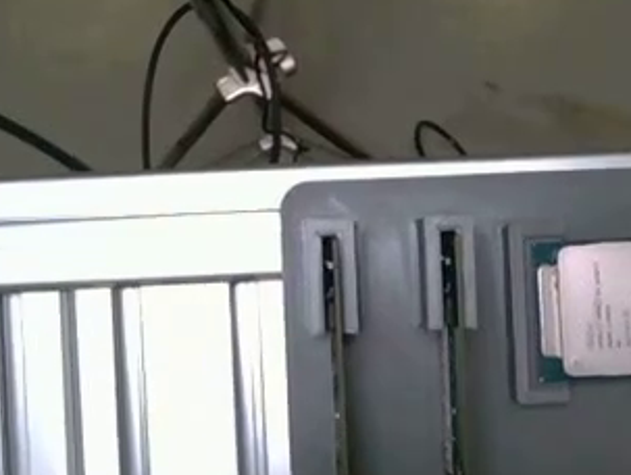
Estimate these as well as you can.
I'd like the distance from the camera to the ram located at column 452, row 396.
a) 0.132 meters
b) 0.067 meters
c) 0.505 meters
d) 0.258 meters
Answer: d)
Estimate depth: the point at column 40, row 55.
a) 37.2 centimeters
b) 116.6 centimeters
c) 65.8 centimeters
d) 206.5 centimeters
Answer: b)
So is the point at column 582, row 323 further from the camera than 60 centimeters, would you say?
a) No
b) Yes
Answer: a)
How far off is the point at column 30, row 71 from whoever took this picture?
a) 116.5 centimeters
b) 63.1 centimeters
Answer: a)
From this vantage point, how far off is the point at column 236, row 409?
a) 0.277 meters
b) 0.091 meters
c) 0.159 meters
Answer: a)
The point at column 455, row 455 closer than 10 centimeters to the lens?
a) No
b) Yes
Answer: a)
